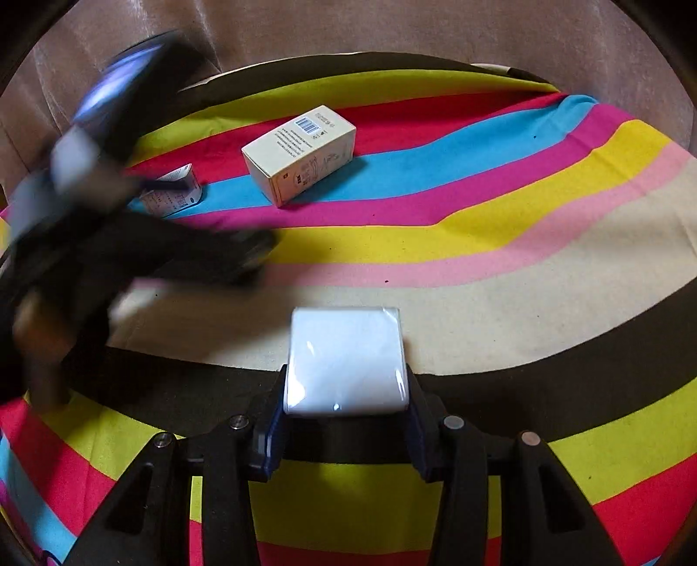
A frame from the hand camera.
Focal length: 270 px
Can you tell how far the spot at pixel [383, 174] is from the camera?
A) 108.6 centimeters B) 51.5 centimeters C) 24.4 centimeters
C

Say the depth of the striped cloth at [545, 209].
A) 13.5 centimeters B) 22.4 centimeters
A

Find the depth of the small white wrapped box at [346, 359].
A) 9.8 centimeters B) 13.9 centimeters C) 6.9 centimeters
A

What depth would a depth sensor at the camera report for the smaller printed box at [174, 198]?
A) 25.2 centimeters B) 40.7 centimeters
A

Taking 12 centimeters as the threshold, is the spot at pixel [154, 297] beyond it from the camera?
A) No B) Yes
B

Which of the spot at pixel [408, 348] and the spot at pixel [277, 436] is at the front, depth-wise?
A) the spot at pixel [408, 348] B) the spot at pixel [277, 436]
B

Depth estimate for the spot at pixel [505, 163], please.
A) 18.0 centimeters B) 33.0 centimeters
A

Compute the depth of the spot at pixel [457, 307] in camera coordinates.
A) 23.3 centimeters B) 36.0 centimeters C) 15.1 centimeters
C

